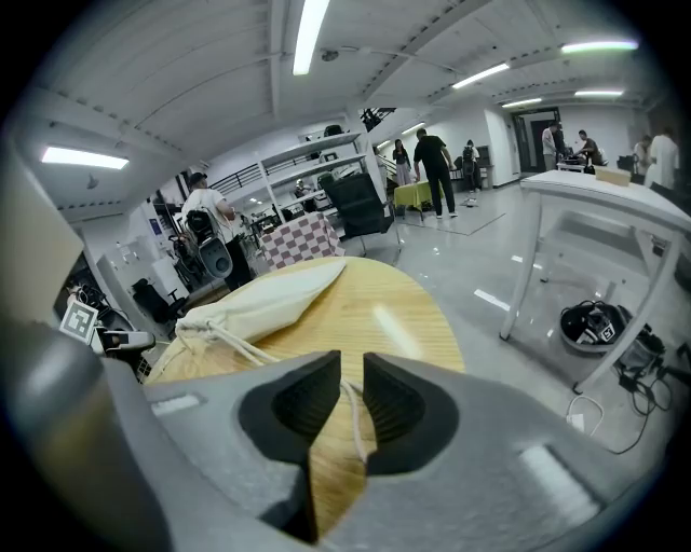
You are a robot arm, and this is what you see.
In this image, the depth of the spot at pixel x=501, y=265 is roughly 3.8 ft.
The spot at pixel x=438, y=141 has a depth from the camera of 7.1 ft.
Of the spot at pixel x=343, y=262 and the spot at pixel x=468, y=294, the camera is closer to the spot at pixel x=343, y=262.
Between the spot at pixel x=334, y=155 and the spot at pixel x=332, y=248, the lens is nearest to the spot at pixel x=332, y=248.
From where the picture was taken, the spot at pixel x=263, y=162 is about 7.4 ft away.
